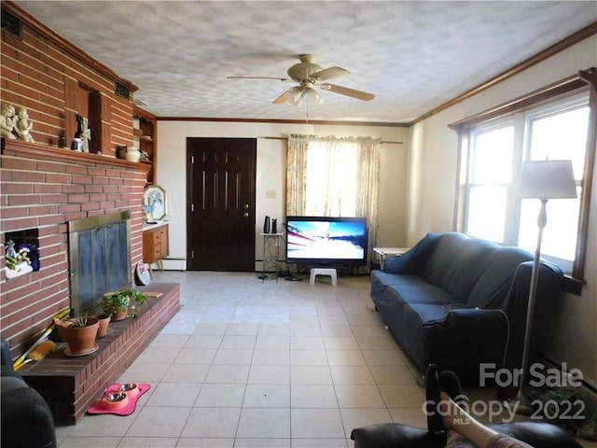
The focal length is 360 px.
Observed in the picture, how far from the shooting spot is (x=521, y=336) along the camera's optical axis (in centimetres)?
238

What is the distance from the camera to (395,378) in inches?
102

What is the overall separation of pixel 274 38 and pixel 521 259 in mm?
2335

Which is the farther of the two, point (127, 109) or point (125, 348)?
point (127, 109)

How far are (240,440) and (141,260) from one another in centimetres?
261

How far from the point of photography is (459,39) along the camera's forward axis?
2.48 meters

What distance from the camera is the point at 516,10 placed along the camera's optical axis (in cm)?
207

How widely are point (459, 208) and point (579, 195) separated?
1655mm

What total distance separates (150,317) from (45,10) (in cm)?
232

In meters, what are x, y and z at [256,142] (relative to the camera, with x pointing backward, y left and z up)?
(-5.61, 0.66, 1.28)

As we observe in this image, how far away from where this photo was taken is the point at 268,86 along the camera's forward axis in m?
3.68

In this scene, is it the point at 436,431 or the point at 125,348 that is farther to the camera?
the point at 125,348

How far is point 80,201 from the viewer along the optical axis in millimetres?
2746

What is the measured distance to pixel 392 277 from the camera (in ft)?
12.3

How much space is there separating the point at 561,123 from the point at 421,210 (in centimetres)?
250

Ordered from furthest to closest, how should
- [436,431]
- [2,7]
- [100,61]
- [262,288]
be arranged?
[262,288], [100,61], [2,7], [436,431]

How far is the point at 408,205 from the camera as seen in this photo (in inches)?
222

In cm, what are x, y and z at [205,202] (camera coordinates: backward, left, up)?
(-568, 147, 35)

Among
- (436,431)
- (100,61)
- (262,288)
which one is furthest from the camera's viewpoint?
(262,288)

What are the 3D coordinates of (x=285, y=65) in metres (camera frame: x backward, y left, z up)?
(-3.07, 0.11, 1.35)

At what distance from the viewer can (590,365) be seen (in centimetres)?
223

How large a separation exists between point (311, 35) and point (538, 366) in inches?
111

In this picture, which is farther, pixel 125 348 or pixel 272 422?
pixel 125 348
